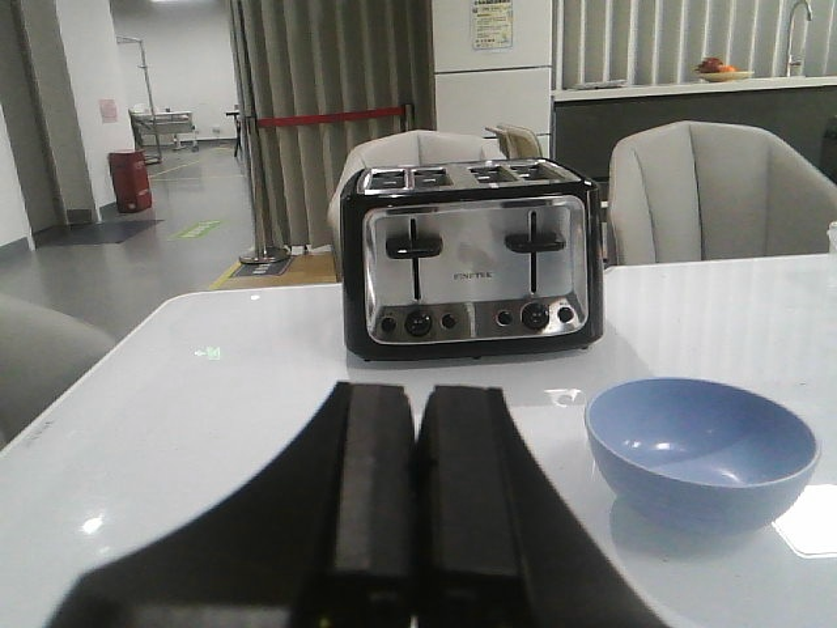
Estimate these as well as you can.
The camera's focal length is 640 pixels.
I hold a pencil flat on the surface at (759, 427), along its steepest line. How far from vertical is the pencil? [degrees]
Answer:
23
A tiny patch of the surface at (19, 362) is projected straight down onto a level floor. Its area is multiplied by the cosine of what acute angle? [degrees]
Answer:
67
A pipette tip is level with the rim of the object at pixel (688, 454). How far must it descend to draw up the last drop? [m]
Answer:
0.052
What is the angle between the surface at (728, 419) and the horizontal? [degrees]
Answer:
68
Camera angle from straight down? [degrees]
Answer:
70
